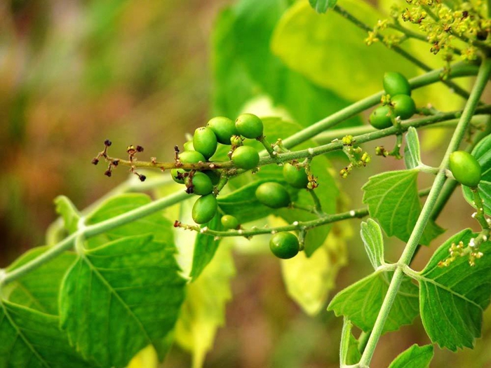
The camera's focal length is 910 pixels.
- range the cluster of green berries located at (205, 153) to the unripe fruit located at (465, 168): 65 millimeters
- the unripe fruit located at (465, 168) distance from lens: 226 millimeters
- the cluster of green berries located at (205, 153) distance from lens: 234 millimeters
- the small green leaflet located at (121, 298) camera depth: 295 millimeters
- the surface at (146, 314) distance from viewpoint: 299 millimeters
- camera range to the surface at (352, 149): 241 millimeters
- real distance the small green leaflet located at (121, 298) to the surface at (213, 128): 84 millimeters
